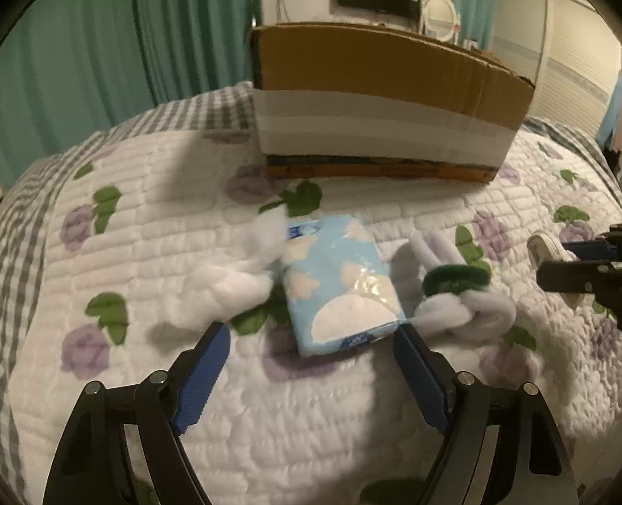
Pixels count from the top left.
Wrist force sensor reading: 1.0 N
The light blue tissue pack at pixel (339, 282) is how far from the camera (centimetres)?

11.5

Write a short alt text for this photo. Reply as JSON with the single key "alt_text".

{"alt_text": "Black gripper jaws reach toward a light blue packet with a cloud pattern on a floral quilted cover, with a cardboard box behind it."}

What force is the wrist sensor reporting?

The wrist force sensor is reporting 1.0 N.

I need to know which of the spot at pixel (502, 176) and the spot at pixel (440, 283) is farther from the camera.

spot at pixel (502, 176)

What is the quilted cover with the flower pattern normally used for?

It is normally used to cover a bed and keep people warm or comfortable.

How far into the scene is the white quilt at pixel (150, 231), counting from the camera (centimetres)?

14.8

Taking depth into account, what's the distance between the spot at pixel (502, 176) and the white quilt at pixel (150, 231) (centimetres)?

32.7

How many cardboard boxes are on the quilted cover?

Just one.

